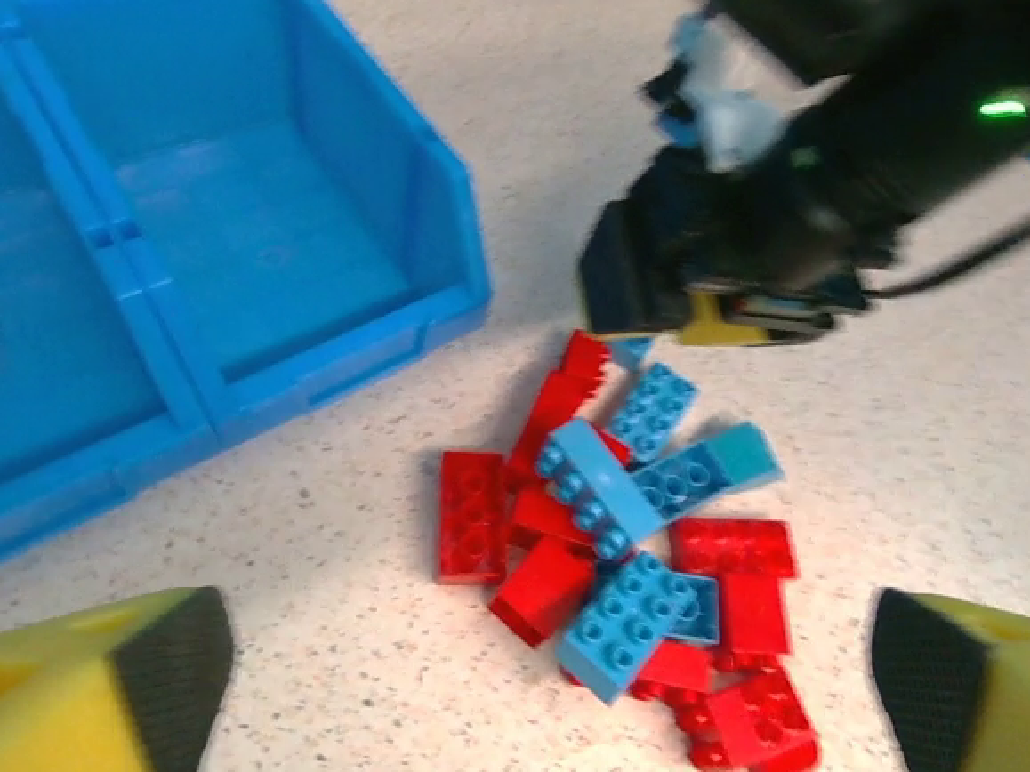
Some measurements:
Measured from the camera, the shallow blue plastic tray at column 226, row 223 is 0.421m away.
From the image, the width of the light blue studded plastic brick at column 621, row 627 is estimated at 0.032m.
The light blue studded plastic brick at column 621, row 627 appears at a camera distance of 0.296m.
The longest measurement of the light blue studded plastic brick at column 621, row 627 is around 0.066m.
